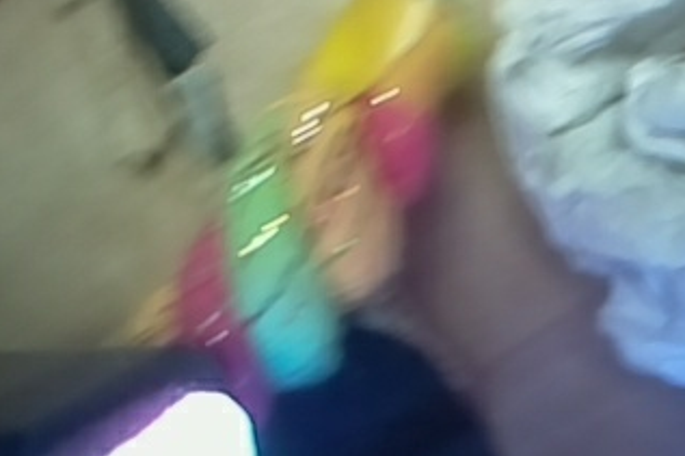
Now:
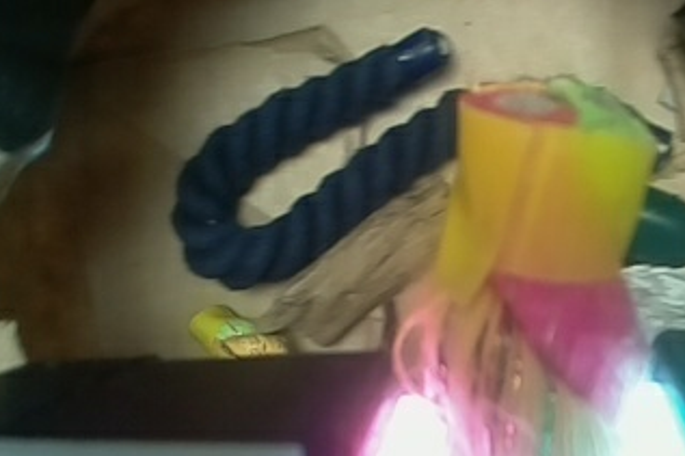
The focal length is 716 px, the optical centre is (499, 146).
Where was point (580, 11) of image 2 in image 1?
out of view
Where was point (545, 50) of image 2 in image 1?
out of view
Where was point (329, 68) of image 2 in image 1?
out of view
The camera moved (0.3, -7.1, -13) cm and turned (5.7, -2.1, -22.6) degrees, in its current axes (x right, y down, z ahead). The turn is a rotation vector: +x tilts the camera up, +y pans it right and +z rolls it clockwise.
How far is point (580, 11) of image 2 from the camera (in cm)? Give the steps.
In image 1: out of view, so can't triangulate
Depth ≈ 21.3 cm
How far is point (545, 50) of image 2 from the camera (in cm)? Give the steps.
In image 1: out of view, so can't triangulate
Depth ≈ 21.2 cm
